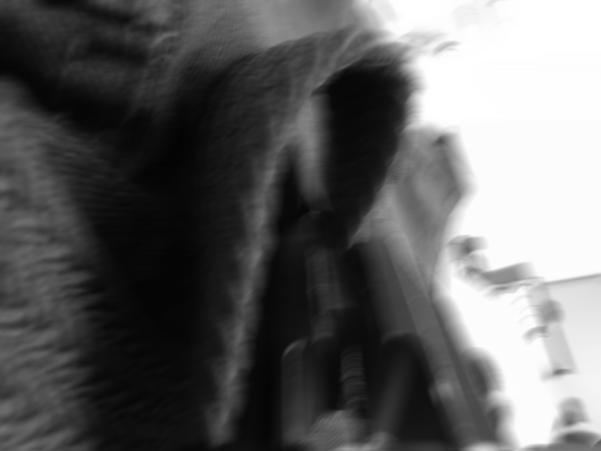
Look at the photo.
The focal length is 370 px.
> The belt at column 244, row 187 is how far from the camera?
5.6 centimeters from the camera.
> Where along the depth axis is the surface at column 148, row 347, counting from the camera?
Maybe 6.6 centimeters.
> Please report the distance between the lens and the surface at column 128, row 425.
The surface at column 128, row 425 sits about 6.1 centimeters away.
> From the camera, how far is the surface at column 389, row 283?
It's about 6.2 centimeters away.
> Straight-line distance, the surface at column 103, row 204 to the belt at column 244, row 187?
About 2.7 centimeters apart.
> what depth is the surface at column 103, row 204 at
I'd estimate 6.3 centimeters.
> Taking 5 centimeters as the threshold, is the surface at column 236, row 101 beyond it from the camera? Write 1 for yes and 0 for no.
1
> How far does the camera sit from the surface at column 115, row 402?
6.1 centimeters from the camera.
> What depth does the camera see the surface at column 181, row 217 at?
Maybe 7.3 centimeters.
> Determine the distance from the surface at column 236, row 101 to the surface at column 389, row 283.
About 4.1 centimeters.
